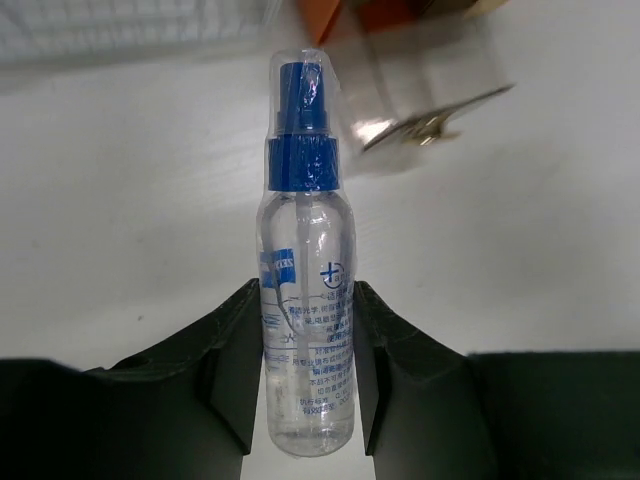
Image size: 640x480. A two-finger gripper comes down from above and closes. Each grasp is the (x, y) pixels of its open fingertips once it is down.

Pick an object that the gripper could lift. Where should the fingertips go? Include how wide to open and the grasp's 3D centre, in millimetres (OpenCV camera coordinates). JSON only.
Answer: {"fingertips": [[399, 176], [442, 81]], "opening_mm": 80, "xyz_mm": [71, -84, 280]}

